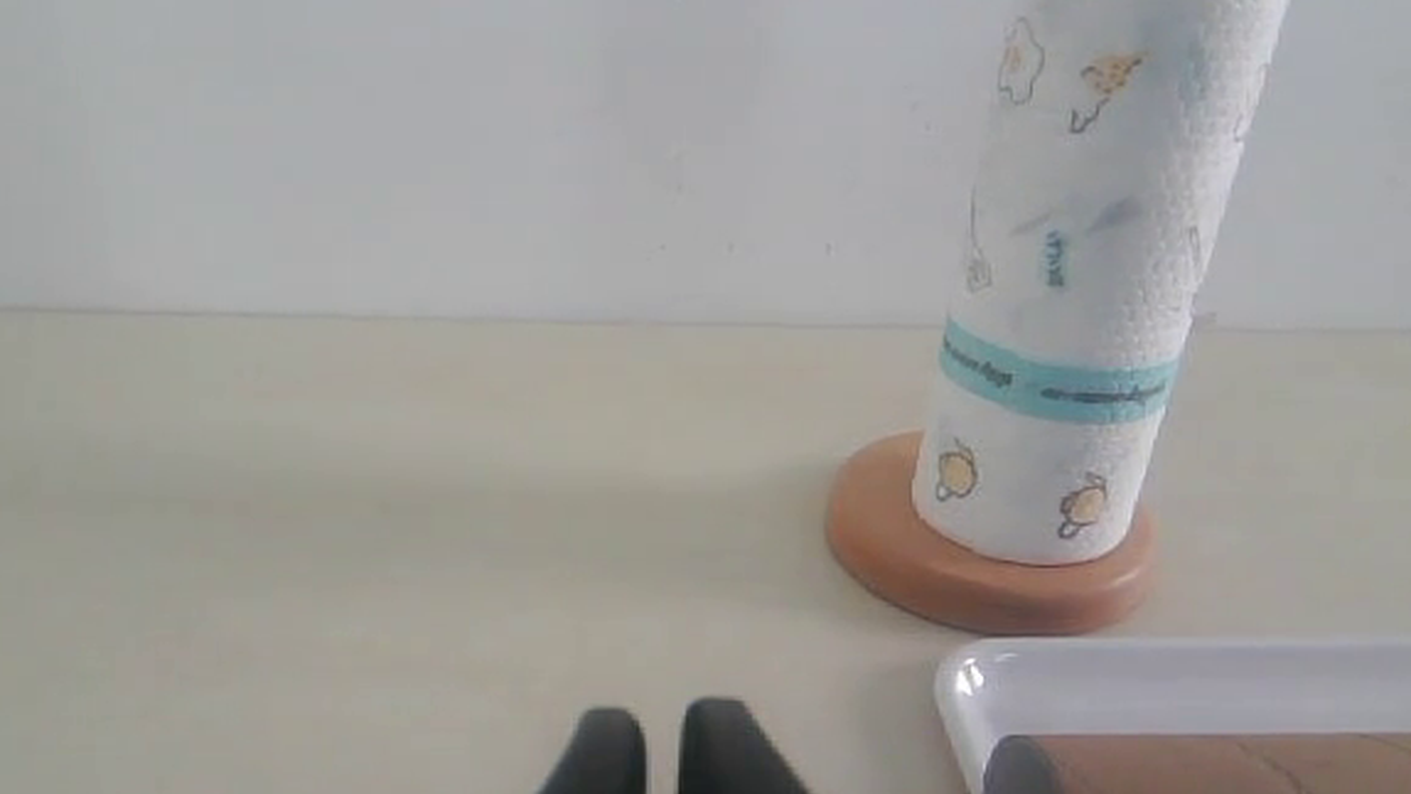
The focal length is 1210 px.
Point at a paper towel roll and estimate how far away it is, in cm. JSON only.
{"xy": [1127, 92], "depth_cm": 34.0}
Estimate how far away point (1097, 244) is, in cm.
36.9
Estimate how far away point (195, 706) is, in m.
0.398
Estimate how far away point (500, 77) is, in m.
0.606
